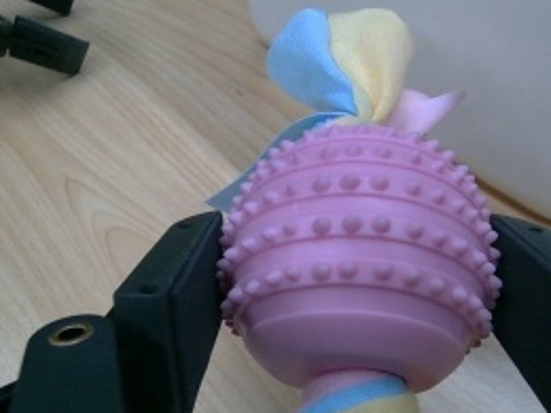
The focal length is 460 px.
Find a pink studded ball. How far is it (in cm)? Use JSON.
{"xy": [357, 267], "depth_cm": 7.4}
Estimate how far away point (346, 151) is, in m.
0.083
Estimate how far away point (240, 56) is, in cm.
29.7
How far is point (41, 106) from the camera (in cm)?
28.1
